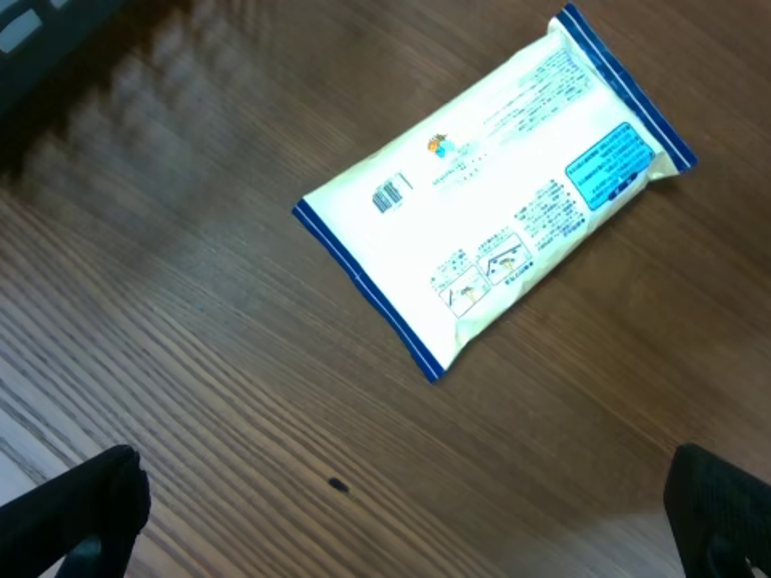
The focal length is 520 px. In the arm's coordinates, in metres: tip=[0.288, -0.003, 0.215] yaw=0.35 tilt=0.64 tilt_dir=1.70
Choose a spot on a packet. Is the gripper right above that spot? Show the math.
Packet: pixel (455, 217)
Spot straight below the gripper: (344, 407)
Error right in the image ≈ 0.065 m
Error up in the image ≈ 0.117 m
Image right, in the arm's axes = (cos(yaw), sin(yaw)) = (cos(0.35), sin(0.35)) = (0.939, 0.343)
Image up, in the arm's axes = (-sin(yaw), cos(yaw)) = (-0.343, 0.939)
Move = error right * image right + error up * image up = 0.065 * (0.939, 0.343) + 0.117 * (-0.343, 0.939) = (0.021, 0.132) m
Goal = tip + move = (0.288, -0.003) + (0.021, 0.132) = (0.309, 0.129) m
Distance to move = sqrt(0.021^2 + 0.132^2) = 0.134 m
Lined up (within 0.02 m)? 0.134 >= 0.02, so no
